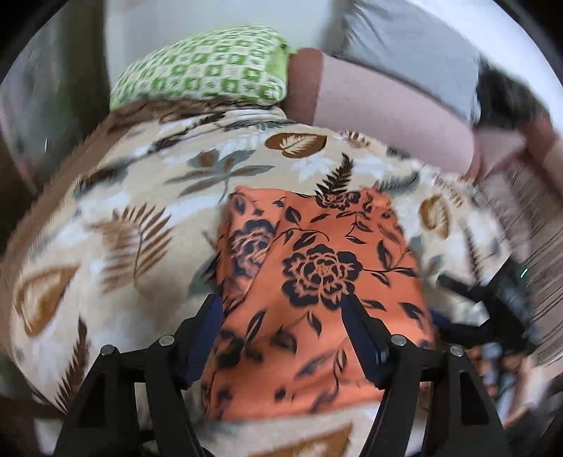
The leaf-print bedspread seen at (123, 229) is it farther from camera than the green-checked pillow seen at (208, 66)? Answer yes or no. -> no
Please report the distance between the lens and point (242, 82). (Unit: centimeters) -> 41.0 centimeters
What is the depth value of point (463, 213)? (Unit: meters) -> 0.448 meters
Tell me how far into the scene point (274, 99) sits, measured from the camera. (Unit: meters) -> 0.463 meters
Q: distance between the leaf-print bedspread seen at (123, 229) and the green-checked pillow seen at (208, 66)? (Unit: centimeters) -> 44.1 centimeters
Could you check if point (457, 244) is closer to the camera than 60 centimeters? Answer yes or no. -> yes
